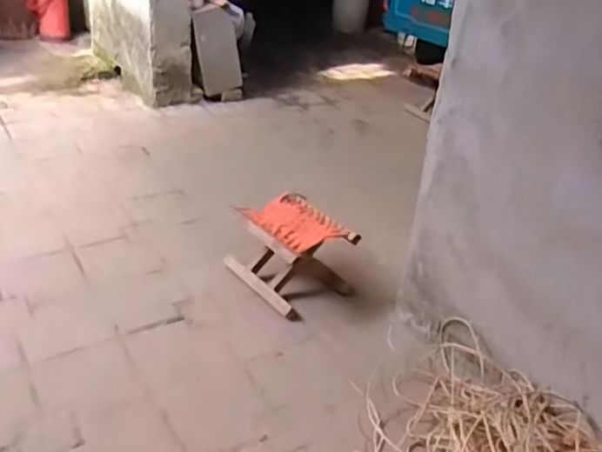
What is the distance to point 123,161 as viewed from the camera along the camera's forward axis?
7.396ft

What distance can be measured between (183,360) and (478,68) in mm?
876

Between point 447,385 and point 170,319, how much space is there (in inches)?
26.40

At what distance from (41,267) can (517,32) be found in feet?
4.187

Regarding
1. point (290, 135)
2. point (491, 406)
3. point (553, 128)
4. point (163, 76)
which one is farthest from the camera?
point (163, 76)

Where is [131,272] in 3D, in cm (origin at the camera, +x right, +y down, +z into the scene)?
(-45.3, 12.5, 163.0)

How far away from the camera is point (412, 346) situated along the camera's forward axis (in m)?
1.418

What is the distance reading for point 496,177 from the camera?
1206mm

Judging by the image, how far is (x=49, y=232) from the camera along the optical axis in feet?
5.692

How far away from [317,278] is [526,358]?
1.873 ft

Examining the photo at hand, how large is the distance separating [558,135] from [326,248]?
0.833 m

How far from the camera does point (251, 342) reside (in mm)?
1439

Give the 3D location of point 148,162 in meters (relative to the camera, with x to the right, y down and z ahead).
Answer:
(-0.564, -0.233, 2.252)

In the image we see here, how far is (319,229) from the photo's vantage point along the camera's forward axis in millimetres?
1565

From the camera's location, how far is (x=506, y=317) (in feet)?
4.213

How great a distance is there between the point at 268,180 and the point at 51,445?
121.4cm

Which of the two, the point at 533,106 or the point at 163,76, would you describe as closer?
the point at 533,106

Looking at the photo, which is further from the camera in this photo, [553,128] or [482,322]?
[482,322]

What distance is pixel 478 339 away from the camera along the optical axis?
4.394 feet

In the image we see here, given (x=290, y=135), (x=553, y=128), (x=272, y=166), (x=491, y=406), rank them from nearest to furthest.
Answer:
(x=553, y=128)
(x=491, y=406)
(x=272, y=166)
(x=290, y=135)

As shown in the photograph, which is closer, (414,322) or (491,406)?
(491,406)

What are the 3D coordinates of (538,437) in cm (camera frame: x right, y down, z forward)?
(45.1, 40.1, 115.5)

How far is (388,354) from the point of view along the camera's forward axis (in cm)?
139.0
